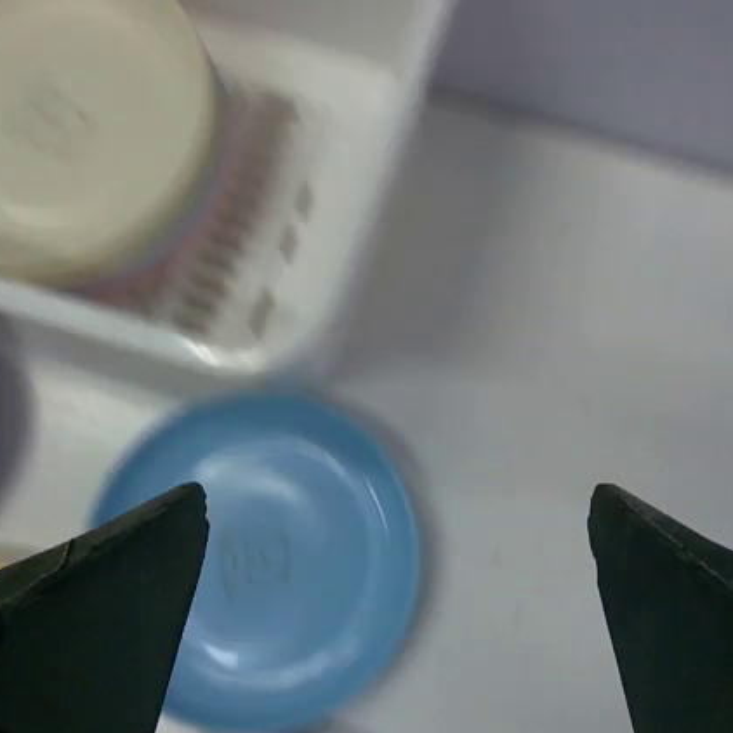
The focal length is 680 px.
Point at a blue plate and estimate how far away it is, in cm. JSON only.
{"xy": [310, 581], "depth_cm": 42.1}
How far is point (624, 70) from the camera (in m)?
0.414
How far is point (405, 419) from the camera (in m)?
0.446
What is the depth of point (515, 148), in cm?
48.7
